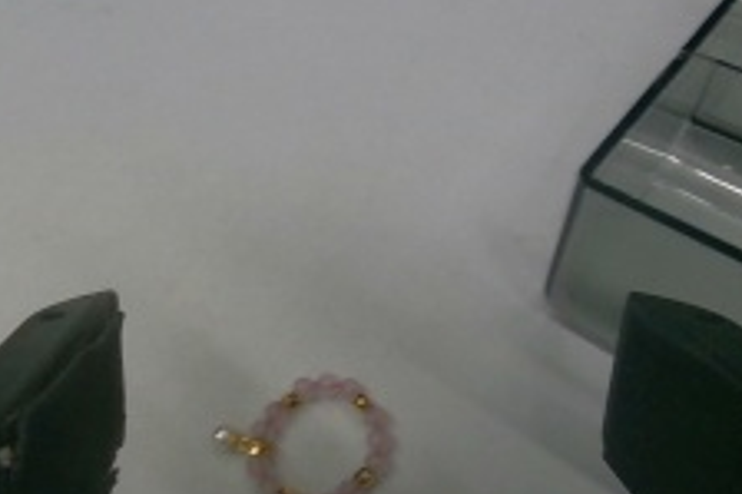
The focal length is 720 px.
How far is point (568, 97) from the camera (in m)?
0.18
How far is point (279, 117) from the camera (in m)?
0.18
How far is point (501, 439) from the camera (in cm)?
13.4
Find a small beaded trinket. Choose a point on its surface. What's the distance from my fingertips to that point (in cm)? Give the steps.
Where the fingertips would meet: pixel (350, 343), depth: about 11.2 cm
Small beaded trinket: pixel (253, 442), depth: about 13.8 cm
Forward = object depth - fingertip depth = 13.8 - 11.2 = 2.6 cm
Right of the fingertips: about -1.7 cm
Down from the fingertips: about 2.1 cm
Straight-line distance = sqrt(forward^2 + right^2 + down^2) = sqrt(2.6^2 + (-1.7)^2 + 2.1^2) = 3.7 cm
